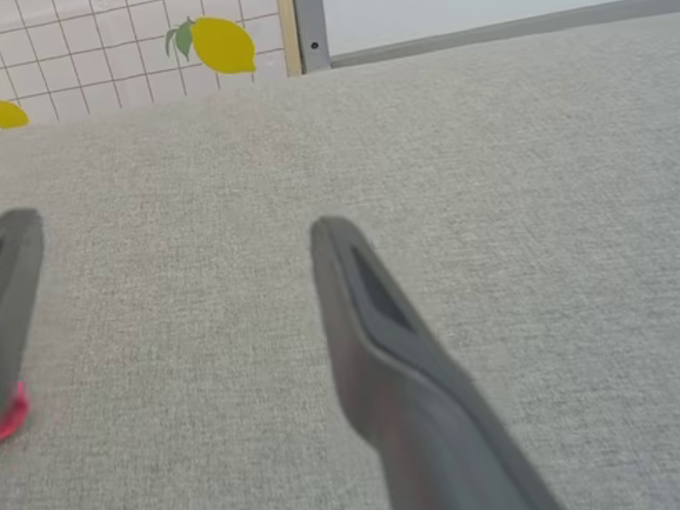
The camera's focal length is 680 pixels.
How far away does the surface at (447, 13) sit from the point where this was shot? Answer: 44.1 in
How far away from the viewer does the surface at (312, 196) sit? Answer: 12.2 in
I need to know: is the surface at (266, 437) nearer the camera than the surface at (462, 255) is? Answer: yes
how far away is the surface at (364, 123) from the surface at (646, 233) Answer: 5.4 in
